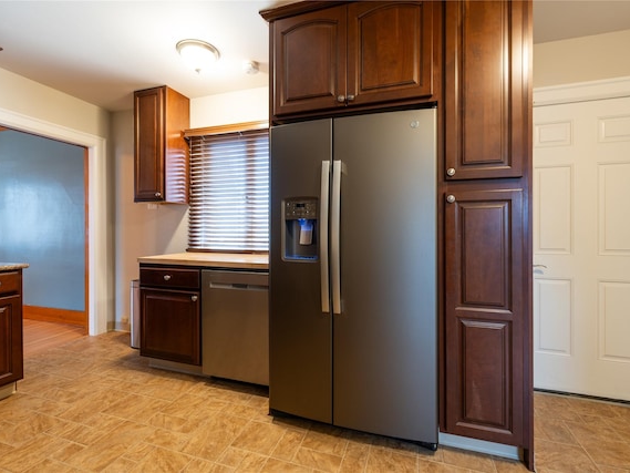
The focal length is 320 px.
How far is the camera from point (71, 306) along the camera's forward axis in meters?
4.01

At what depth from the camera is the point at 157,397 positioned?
88.1 inches

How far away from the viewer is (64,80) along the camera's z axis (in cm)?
291

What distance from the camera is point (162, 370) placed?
269 cm

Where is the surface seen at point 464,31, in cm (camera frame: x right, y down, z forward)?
(75, -103, 161)

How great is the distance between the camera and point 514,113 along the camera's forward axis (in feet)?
5.08

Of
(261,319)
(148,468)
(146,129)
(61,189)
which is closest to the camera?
(148,468)

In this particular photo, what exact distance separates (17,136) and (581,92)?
6110 millimetres

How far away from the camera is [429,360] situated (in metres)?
1.62

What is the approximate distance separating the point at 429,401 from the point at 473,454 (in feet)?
1.31

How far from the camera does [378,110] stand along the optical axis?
174 centimetres

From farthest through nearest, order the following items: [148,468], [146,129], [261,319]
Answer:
[146,129], [261,319], [148,468]

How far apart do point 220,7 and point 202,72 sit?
899 millimetres

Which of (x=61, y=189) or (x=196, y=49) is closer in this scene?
(x=196, y=49)

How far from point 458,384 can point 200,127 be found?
3097 mm

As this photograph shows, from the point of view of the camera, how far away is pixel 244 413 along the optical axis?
2.05m

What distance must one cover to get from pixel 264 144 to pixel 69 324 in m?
3.42

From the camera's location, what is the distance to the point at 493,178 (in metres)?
1.59

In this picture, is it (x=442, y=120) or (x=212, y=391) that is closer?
(x=442, y=120)

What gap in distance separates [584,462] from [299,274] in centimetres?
172

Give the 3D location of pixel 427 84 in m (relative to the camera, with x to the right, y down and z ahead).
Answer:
(0.57, -0.77, 1.63)

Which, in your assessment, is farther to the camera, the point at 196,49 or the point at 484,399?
the point at 196,49

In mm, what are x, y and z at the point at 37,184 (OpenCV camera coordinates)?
(-3624, -678, 4157)
